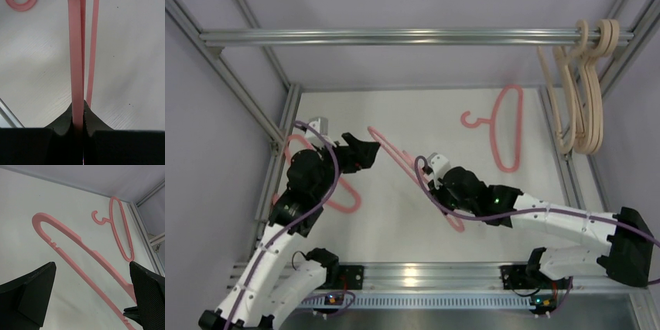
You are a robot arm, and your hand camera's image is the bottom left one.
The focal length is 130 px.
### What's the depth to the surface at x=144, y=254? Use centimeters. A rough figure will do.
71

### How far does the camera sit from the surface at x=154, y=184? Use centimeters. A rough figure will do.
80

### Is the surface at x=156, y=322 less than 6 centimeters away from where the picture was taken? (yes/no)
No

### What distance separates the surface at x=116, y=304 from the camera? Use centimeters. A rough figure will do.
48

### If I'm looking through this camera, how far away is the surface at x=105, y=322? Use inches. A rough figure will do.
17

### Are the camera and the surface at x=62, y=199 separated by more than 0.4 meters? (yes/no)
Yes

